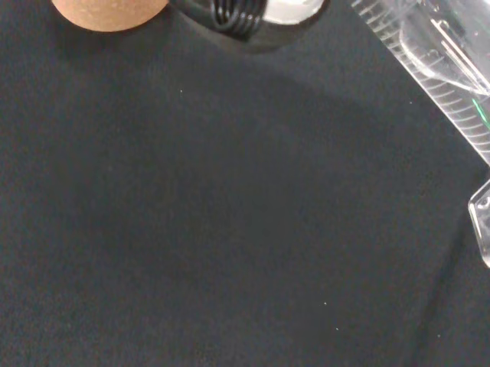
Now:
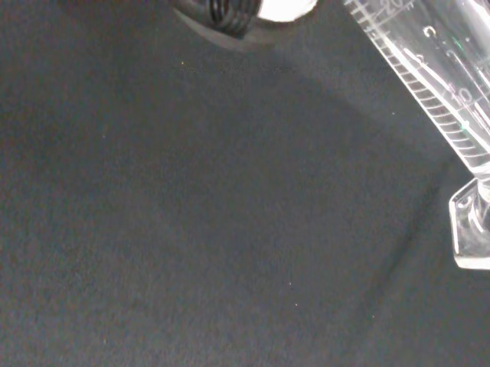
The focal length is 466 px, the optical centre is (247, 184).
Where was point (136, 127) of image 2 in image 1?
[142, 156]
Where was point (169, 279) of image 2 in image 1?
[186, 309]
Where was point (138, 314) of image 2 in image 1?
[156, 353]
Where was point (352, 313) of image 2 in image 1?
[411, 335]
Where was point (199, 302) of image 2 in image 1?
[222, 334]
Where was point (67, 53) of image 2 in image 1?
[76, 100]
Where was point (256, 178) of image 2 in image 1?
[269, 190]
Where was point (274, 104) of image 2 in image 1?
[278, 115]
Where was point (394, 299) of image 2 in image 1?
[463, 313]
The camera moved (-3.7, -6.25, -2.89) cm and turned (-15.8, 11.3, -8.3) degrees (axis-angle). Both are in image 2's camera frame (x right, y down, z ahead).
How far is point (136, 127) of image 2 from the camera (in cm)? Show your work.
Same point in image 1: (142, 156)
Lens distortion: small
With the camera's turn undone = (142, 156) rotated by (15.8, -11.3, 8.3) degrees = (45, -10)
Parallax in y = -10 - 127 = -137 px
Pixels from centre = -10 - 184 = -194 px
Depth = (focal length * move down - pixels from centre * move ahead) / parallax = (466 * (-6.25) - (-194) * (-2.89)) / (-137) = (-2912.5 - 560.66) / (-137) = -3473.16 / (-137) = 25.4 cm
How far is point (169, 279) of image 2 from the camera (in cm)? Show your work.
Same point in image 1: (186, 309)
Lens distortion: small
With the camera's turn undone = (186, 309) rotated by (15.8, -11.3, 8.3) degrees = (83, 163)
Parallax in y = 163 - 279 = -116 px
Pixels from centre = 163 - 184 = -21 px
Depth = (focal length * move down - pixels from centre * move ahead) / parallax = (466 * (-6.25) - (-21) * (-2.89)) / (-116) = (-2912.5 - 60.69) / (-116) = -2973.19 / (-116) = 25.6 cm
